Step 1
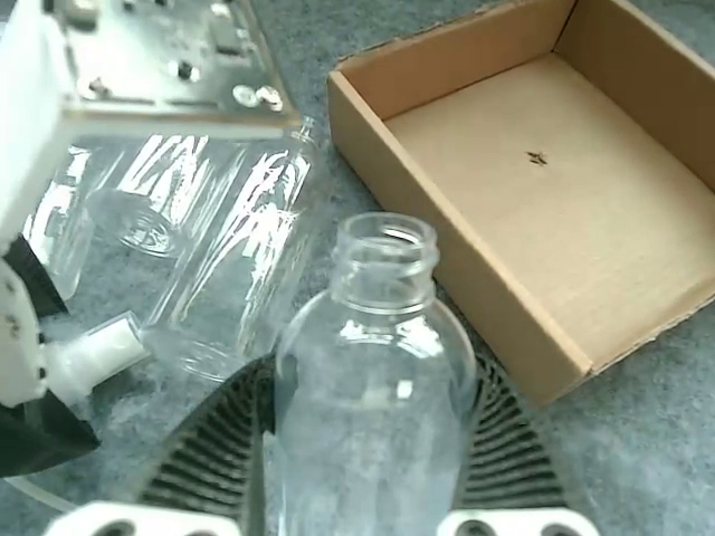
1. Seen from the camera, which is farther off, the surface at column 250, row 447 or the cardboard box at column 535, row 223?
cardboard box at column 535, row 223
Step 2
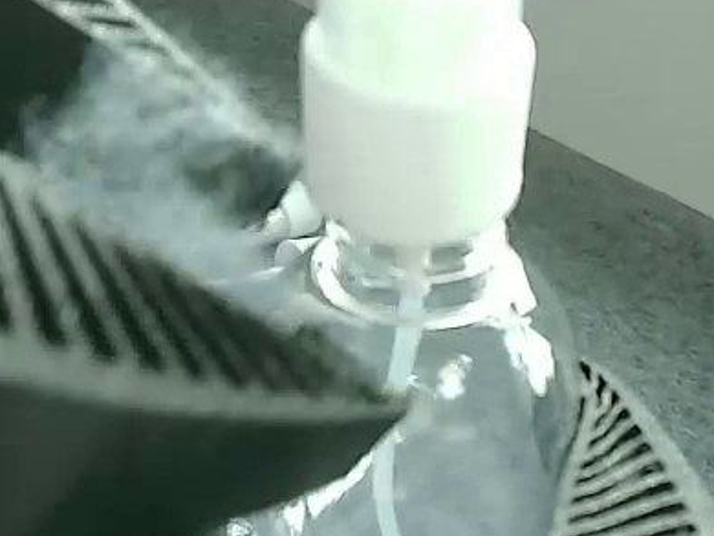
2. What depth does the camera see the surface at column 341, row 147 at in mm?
83
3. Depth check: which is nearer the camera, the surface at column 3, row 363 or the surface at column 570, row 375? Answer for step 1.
surface at column 3, row 363
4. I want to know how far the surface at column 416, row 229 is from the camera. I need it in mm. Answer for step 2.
86
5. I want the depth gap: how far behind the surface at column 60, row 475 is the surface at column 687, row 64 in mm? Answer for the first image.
64
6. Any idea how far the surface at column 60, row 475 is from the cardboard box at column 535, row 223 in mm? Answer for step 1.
207
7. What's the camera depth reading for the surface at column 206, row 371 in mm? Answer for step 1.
186
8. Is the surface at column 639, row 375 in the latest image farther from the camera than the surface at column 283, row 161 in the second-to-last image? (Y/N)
Y
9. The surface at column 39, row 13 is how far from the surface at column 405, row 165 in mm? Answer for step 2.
48
